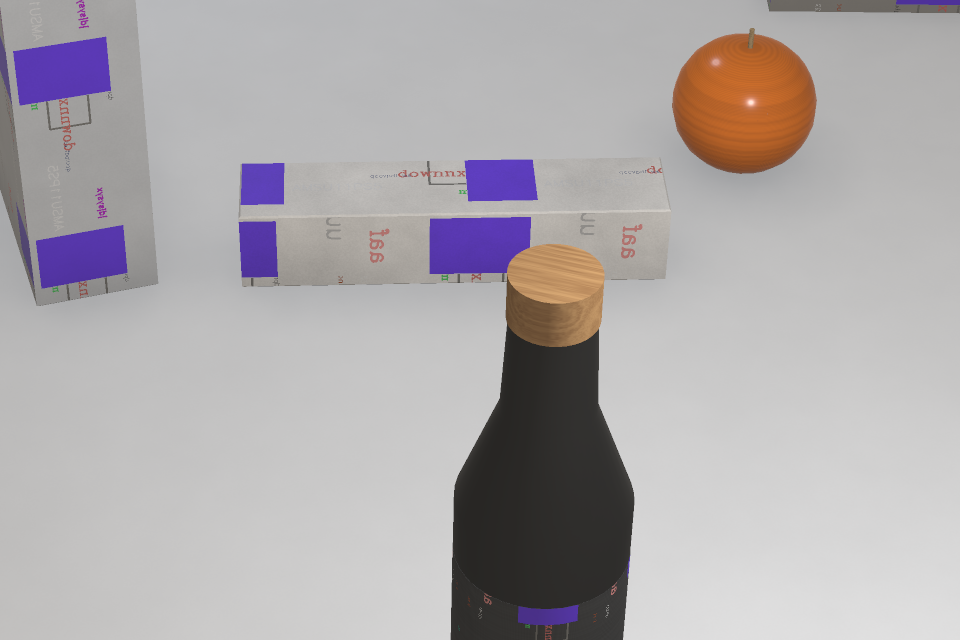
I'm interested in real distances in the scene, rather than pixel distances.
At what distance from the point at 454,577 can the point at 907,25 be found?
23.34 inches

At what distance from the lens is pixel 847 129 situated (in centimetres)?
120.4

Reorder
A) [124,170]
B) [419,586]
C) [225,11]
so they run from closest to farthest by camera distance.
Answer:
[419,586] < [124,170] < [225,11]

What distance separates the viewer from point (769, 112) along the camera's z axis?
112.9 cm

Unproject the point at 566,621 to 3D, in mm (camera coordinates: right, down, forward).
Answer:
(29, 100, 782)

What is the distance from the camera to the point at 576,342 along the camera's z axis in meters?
0.728

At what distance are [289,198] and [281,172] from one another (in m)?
0.021

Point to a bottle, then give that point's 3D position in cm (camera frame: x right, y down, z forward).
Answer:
(545, 472), at (2.1, 4.8, 75.3)

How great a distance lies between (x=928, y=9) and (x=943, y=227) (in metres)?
0.198

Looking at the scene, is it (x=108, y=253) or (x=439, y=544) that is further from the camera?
(x=108, y=253)

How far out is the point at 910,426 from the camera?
3.369 ft

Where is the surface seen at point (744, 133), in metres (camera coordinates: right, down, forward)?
(0.126, -0.089, 1.132)

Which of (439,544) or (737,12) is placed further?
(737,12)

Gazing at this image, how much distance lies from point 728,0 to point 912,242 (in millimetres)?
229

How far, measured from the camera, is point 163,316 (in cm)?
107.5

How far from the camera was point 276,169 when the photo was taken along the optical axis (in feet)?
3.597

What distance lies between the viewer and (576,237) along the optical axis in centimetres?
108.5

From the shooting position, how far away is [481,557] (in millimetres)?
774
